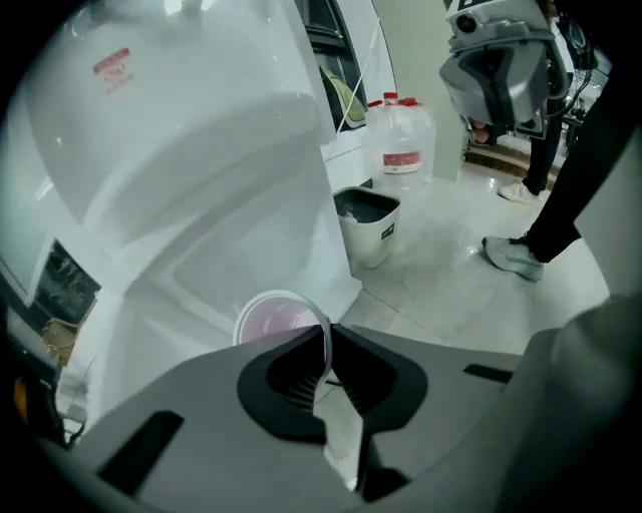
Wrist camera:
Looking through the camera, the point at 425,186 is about 75.5 centimetres away.
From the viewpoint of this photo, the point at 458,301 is 34.5 centimetres away.
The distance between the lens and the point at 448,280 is 39.5 centimetres.
